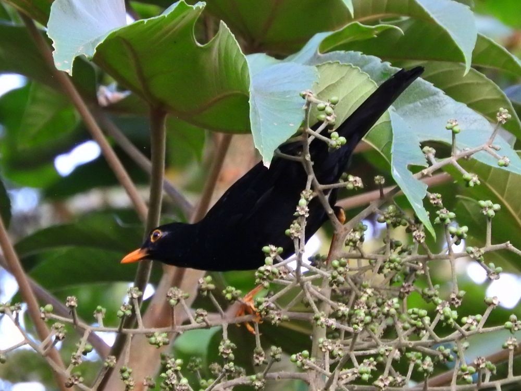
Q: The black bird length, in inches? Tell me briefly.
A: I'd guess 9.1 inches.
